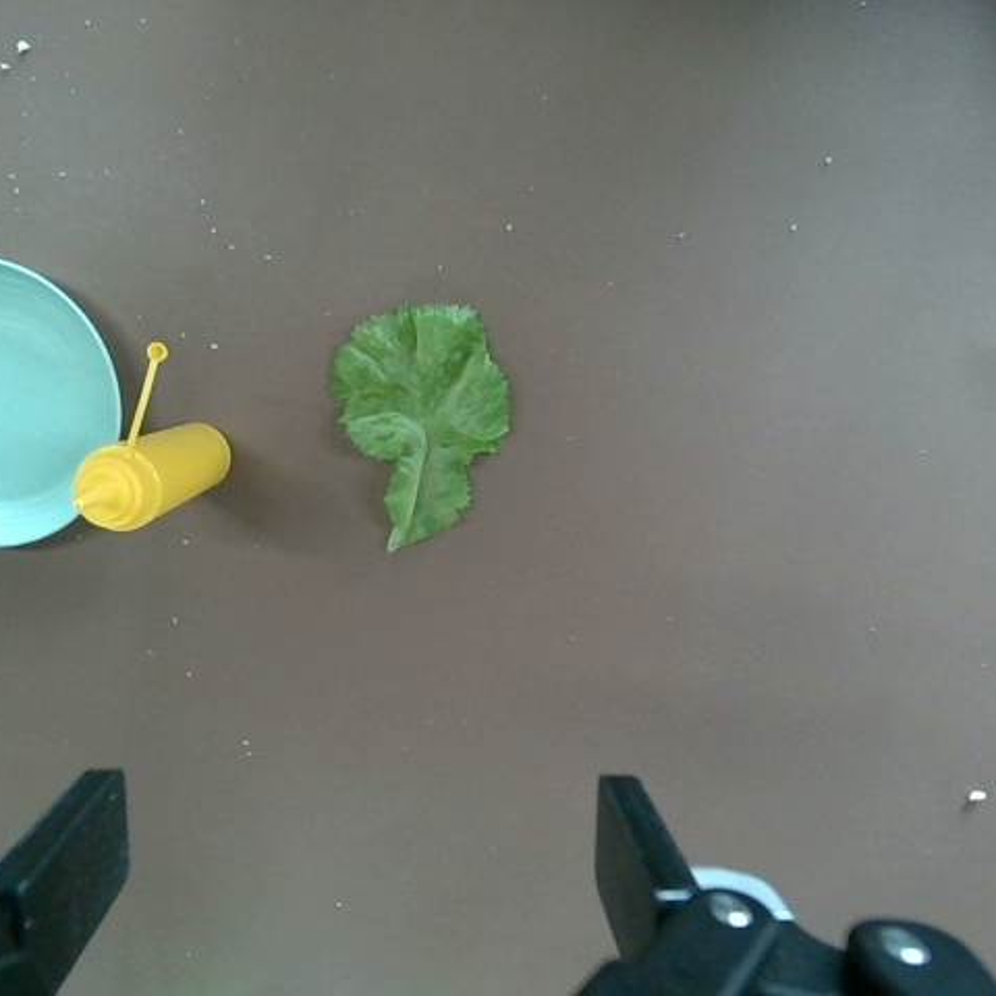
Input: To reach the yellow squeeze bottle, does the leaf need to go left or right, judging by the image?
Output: left
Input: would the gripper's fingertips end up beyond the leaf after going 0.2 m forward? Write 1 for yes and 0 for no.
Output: 0
